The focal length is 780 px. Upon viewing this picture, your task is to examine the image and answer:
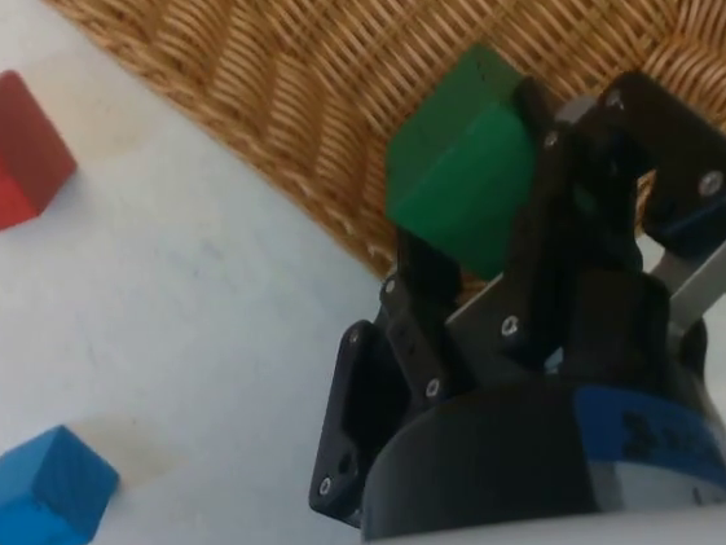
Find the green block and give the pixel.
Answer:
[461,174]

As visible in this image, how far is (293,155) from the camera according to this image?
29.9 cm

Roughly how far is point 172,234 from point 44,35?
0.10 metres

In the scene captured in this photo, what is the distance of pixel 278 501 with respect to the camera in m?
0.49

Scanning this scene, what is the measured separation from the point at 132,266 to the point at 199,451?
0.13 meters

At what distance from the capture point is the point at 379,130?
13.24 inches

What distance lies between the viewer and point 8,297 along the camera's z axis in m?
0.41

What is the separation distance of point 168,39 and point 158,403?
23.5cm

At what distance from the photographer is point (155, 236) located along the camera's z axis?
1.274 ft

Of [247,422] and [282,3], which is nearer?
[282,3]

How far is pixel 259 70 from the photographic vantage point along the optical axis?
0.30m

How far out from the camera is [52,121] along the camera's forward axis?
35.7 cm

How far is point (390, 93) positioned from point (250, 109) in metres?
0.07

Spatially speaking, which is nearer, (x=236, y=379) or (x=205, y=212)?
(x=205, y=212)

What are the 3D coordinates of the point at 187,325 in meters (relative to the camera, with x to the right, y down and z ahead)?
(-0.093, 0.028, 0.418)

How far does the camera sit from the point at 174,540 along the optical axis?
1.684ft

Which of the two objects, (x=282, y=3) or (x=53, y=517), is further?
(x=53, y=517)

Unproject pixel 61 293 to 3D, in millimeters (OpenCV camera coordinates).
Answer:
(-154, 11, 408)
